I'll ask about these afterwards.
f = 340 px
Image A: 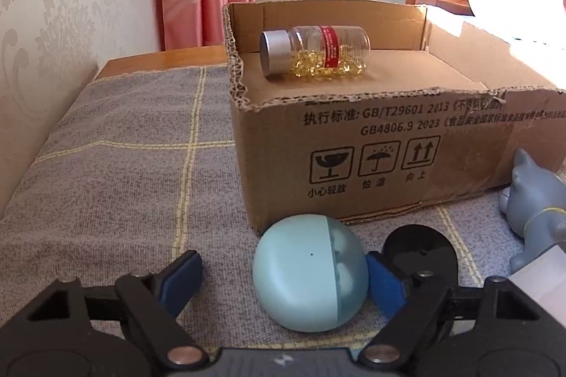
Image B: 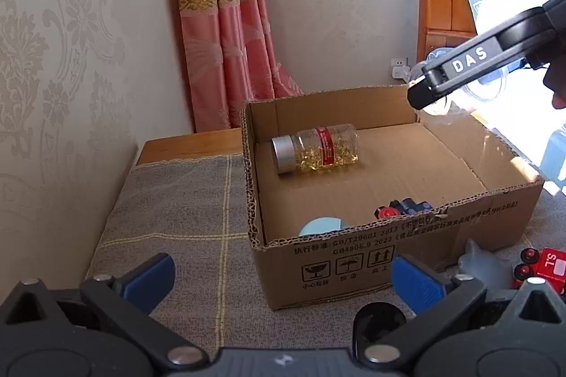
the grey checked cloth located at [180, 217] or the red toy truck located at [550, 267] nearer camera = The red toy truck.
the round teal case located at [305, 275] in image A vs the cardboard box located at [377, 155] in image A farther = The cardboard box.
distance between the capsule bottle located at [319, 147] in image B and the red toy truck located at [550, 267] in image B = 10 in.
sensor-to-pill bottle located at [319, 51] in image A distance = 11 in.
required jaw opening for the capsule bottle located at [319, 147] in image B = 2 in.
